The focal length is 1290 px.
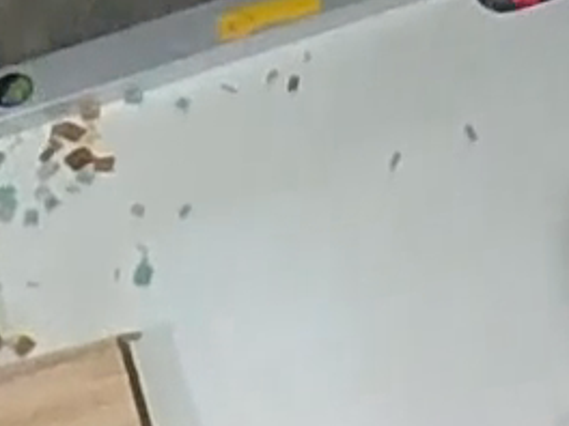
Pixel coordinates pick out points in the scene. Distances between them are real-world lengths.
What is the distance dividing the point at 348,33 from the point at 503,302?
0.26m

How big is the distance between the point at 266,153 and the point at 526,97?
222 mm

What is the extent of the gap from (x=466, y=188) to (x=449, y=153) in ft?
0.11

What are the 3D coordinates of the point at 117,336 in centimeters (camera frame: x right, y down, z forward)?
(-11.8, 8.7, 93.6)

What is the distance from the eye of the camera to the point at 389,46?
1.06m

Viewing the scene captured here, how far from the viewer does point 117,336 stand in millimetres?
936

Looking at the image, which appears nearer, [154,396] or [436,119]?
[154,396]

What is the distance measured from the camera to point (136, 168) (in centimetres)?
102.9

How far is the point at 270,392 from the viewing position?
3.060ft

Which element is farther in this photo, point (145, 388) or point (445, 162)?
point (445, 162)

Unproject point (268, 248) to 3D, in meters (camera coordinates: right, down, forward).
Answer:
(-0.012, 0.027, 0.995)

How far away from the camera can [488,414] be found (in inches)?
36.37

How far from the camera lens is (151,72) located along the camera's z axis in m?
1.06

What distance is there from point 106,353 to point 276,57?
0.29 metres

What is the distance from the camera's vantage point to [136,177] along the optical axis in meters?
1.02

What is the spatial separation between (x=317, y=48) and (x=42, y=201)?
0.827 ft

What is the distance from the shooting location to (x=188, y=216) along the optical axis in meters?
1.01

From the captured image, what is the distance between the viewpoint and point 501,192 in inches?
40.05

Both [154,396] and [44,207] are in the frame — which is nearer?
[154,396]

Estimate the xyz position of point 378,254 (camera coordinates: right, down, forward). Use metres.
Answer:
(0.073, 0.033, 1.002)

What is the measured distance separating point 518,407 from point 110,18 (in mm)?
1528
